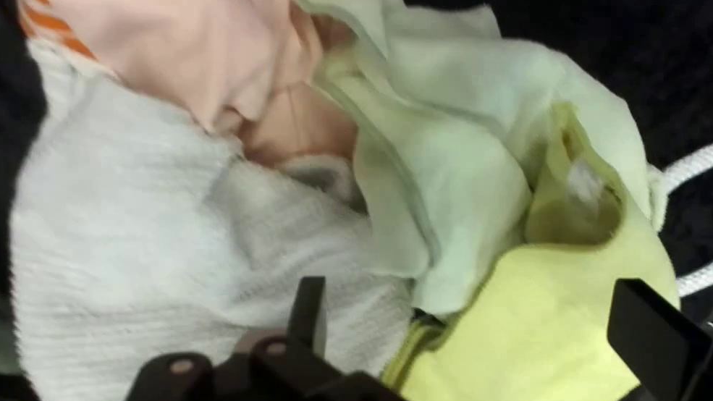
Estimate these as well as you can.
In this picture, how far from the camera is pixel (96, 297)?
That's 226 mm.
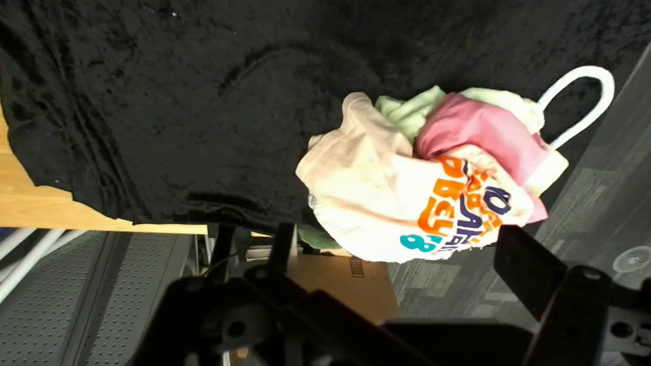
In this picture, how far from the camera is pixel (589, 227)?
That's 2046 mm.
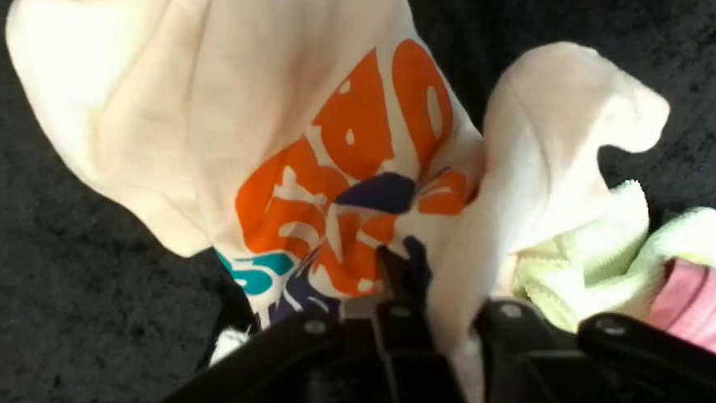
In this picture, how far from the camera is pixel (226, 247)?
That's 218 mm.
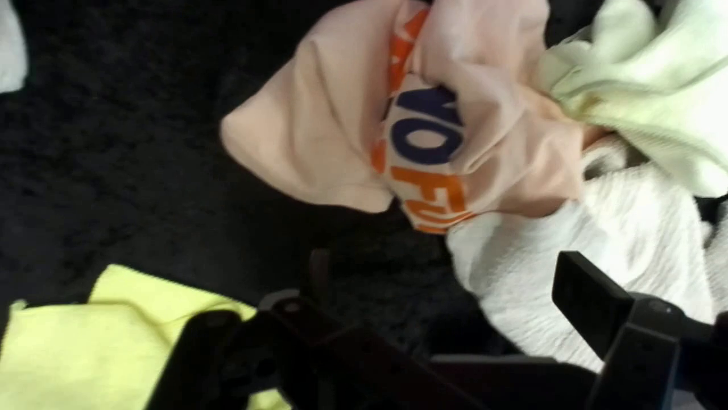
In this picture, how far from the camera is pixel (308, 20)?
That's 272 mm.
